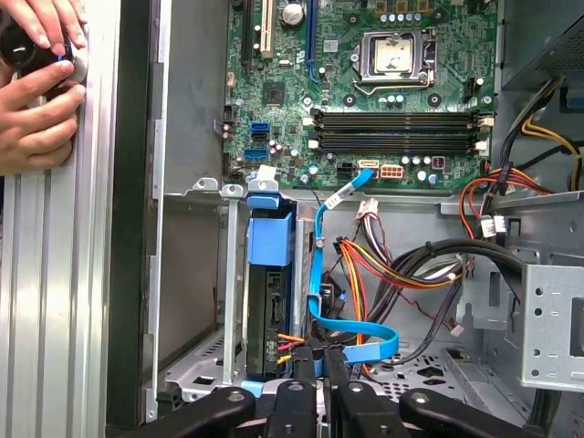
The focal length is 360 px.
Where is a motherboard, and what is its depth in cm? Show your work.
Location: (343, 87)
Edges: (226, 92), (492, 96)
Size in pixels = √((492 - 226)² + (96 - 92)²) = 266 px
Actual size ≈ 24.8 cm
Distance = focal length × actual size / size in pixels = 360 × 24.8 / 266 = 33.6 cm
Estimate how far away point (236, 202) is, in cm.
21.1
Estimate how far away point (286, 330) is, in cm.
21.3
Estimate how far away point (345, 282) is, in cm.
35.2
